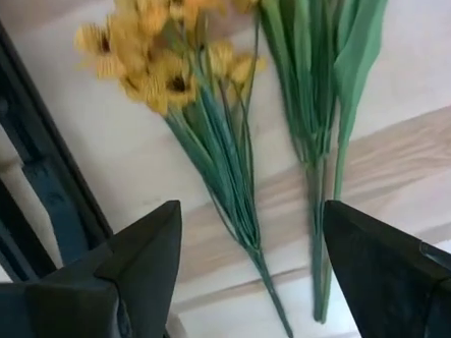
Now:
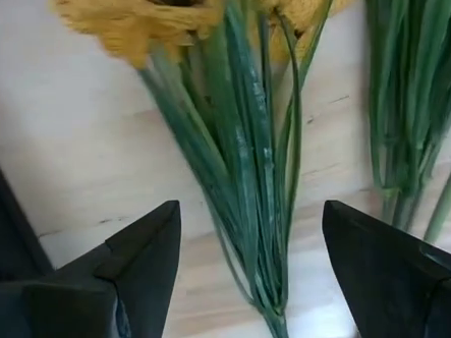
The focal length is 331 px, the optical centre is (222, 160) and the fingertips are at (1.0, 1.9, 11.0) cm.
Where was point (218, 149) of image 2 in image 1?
[206, 150]
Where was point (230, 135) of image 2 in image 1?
[211, 142]
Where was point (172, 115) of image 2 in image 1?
[181, 137]
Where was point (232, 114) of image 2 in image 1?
[211, 130]
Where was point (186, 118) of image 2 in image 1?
[188, 136]
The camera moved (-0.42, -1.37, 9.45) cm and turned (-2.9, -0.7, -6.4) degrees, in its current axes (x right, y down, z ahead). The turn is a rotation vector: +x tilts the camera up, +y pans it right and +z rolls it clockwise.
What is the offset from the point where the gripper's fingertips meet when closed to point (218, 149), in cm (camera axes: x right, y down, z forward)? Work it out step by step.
Match in image 1: (206, 150)
Lens distortion: small
Without the rotation = (206, 150) rotated by (2.9, 0.7, 6.4) degrees = (212, 132)
Disparity in y = 132 − 149 = -17 px
Pixels from centre = 132 − 160 = -28 px
Depth = (focal length × move down − pixels from centre × move ahead) ÷ disparity = (331 × (-1.37) − (-28) × 9.45) ÷ (-17) = (-453.47 − (-264.6)) ÷ (-17) = -188.87 ÷ (-17) = 11.1 cm
Right of the camera = (x − centre x) × depth ÷ focal length = (218 − 222) × 11.1 ÷ 331 = -0.1 cm
Down from the camera = (y − centre y) × depth ÷ focal length = (149 − 160) × 11.1 ÷ 331 = -0.4 cm
Offset = (right, down, depth) − fingertips = (-0.1, -0.4, 11.1) − (1.0, 1.9, 11.0) = (-1.1, -2.3, 0.1) cm
Would closing now pinch that exact spot? no
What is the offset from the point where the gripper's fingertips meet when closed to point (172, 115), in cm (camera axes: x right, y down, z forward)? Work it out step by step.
Match in image 1: (181, 137)
Lens distortion: small
Without the rotation = (181, 137) rotated by (2.9, 0.7, 6.4) degrees = (189, 116)
Disparity in x = 189 − 172 = 17 px
Pixels from centre = 189 − 222 = -33 px
Depth = (focal length × move right − pixels from centre × move ahead) ÷ disparity = (331 × (-0.42) − (-33) × 9.45) ÷ 17 = (-139.02 − (-311.85)) ÷ 17 = 172.83 ÷ 17 = 10.2 cm
Right of the camera = (x − centre x) × depth ÷ focal length = (172 − 222) × 10.2 ÷ 331 = -1.5 cm
Down from the camera = (y − centre y) × depth ÷ focal length = (115 − 160) × 10.2 ÷ 331 = -1.4 cm
Offset = (right, down, depth) − fingertips = (-1.5, -1.4, 10.2) − (1.0, 1.9, 11.0) = (-2.5, -3.3, -0.8) cm
Would closing now pinch that exact spot? no
